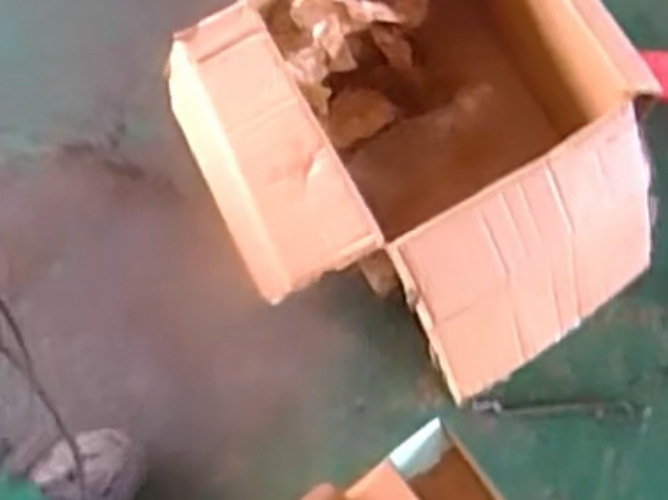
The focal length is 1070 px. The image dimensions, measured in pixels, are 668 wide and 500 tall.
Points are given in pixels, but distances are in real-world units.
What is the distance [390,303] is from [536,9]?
0.410 meters

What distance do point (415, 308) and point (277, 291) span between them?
0.517 feet

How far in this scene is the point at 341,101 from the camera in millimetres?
1308

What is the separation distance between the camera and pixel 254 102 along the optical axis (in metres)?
1.199

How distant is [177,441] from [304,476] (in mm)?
167

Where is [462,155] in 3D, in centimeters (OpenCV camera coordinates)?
(16.2, -11.9, 133.2)

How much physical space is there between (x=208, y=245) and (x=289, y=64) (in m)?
0.290

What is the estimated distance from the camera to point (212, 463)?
1.322 metres

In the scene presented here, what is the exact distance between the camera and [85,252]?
1406mm

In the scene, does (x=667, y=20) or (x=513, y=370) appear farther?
(x=667, y=20)

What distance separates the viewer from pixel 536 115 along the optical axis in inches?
50.91

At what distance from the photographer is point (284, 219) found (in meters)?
1.183

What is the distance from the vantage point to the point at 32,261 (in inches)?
55.40

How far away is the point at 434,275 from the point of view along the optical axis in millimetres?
1173

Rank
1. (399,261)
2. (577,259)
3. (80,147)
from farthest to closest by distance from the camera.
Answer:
(80,147)
(577,259)
(399,261)

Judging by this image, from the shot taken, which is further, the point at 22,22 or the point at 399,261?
the point at 22,22

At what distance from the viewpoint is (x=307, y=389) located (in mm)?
1351

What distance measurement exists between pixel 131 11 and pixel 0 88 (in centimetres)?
20.9

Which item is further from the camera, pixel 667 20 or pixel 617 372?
pixel 667 20

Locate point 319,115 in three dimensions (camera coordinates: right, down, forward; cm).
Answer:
(-1.6, -15.6, 122.4)

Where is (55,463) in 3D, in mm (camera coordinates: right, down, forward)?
(-325, 249, 1268)

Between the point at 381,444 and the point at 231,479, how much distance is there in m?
0.186

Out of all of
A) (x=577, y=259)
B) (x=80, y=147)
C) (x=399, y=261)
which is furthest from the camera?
(x=80, y=147)
